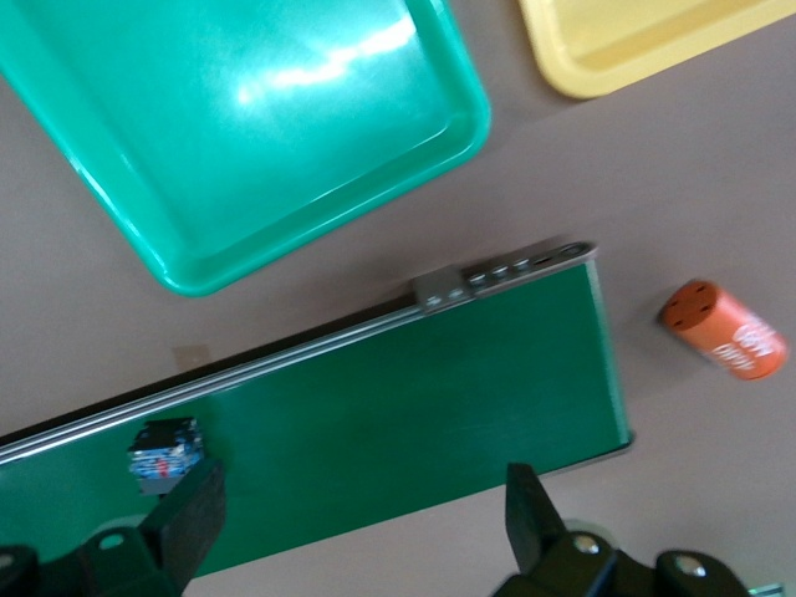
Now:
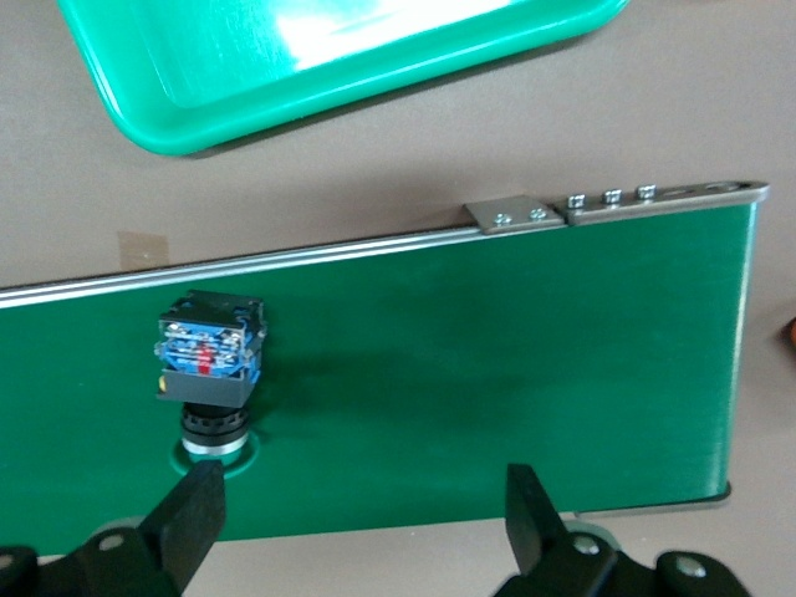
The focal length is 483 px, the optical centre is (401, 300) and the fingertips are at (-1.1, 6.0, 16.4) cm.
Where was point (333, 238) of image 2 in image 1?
[325, 320]
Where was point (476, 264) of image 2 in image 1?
[421, 335]
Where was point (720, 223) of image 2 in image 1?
[571, 278]
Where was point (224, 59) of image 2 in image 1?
[226, 221]
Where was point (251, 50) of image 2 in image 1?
[243, 210]
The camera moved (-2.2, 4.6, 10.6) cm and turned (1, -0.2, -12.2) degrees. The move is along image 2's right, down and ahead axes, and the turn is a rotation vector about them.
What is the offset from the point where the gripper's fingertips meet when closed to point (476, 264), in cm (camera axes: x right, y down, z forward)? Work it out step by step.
In image 1: (421, 335)
Lens distortion: small
Corrected for the turn = (421, 335) rotated by (-1, 0.2, 12.2) degrees = (414, 347)
Shift in y = 347 − 264 = 83 px
Pixels from centre = 347 − 300 = 47 px
Depth = (focal length × move down − pixels from centre × move ahead) ÷ shift = (483 × 4.6 − 47 × 10.6) ÷ 83 = (2221.8 − 498.2) ÷ 83 = 1723.6 ÷ 83 = 20.8 cm
Right of the camera = (x − centre x) × depth ÷ focal length = (476 − 401) × 20.8 ÷ 483 = 3.2 cm
Down from the camera = (y − centre y) × depth ÷ focal length = (264 − 300) × 20.8 ÷ 483 = -1.6 cm
Offset = (right, down, depth) − fingertips = (3.2, -1.6, 20.8) − (-1.1, 6.0, 16.4) = (4.3, -7.6, 4.4) cm
Is that point where the fingertips would close? no
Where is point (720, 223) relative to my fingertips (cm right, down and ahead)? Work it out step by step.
In image 1: (571, 278)
Lens distortion: small
Corrected for the turn = (571, 278) rotated by (-1, 0.2, 12.2) degrees = (573, 323)
Shift in x = 573 − 720 = -147 px
Pixels from centre = 573 − 401 = 172 px
Depth = (focal length × move right − pixels from centre × move ahead) ÷ shift = (483 × (-2.2) − 172 × 10.6) ÷ (-147) = (-1062.6 − 1823.2) ÷ (-147) = -2885.8 ÷ (-147) = 19.6 cm
Right of the camera ≈ 13.1 cm
Down from the camera ≈ -3.2 cm
Offset = (right, down, depth) − fingertips = (13.1, -3.2, 19.6) − (-1.1, 6.0, 16.4) = (14.2, -9.2, 3.2) cm
Is that point where the fingertips would close? no
